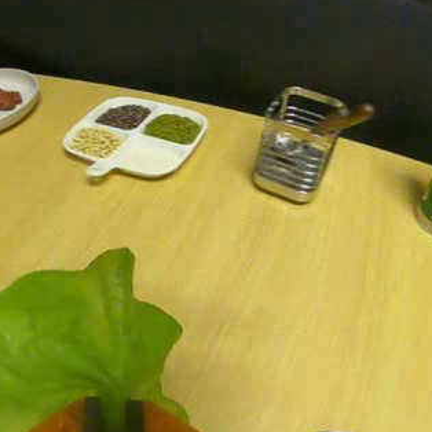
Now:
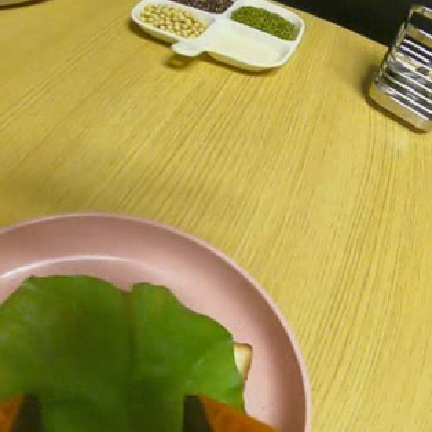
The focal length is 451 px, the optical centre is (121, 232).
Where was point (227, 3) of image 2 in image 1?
[144, 115]
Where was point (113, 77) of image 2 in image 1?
[47, 197]
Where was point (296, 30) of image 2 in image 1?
[199, 131]
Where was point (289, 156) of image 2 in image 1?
[170, 245]
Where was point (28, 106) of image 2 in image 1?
out of view
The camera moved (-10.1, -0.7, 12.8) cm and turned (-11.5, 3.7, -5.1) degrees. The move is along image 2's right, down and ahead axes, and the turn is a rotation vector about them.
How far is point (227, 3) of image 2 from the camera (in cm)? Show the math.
Same point in image 1: (144, 115)
Lens distortion: too large to triangulate
Estimated depth: about 42.6 cm
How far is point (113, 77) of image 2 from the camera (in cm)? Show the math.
Same point in image 1: (47, 197)
Lens distortion: too large to triangulate
Estimated depth: about 34.8 cm
